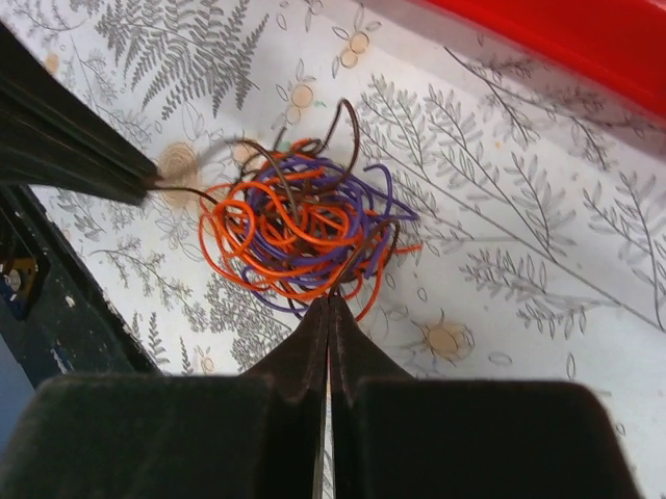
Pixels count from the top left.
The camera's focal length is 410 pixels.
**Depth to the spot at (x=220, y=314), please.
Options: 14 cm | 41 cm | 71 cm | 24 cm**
24 cm

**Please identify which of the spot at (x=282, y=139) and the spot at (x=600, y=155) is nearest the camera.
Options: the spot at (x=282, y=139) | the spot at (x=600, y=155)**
the spot at (x=600, y=155)

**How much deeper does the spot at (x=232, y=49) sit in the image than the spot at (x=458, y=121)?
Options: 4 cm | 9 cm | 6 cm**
6 cm

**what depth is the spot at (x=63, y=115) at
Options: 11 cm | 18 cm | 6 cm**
11 cm

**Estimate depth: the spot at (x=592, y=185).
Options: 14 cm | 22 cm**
14 cm

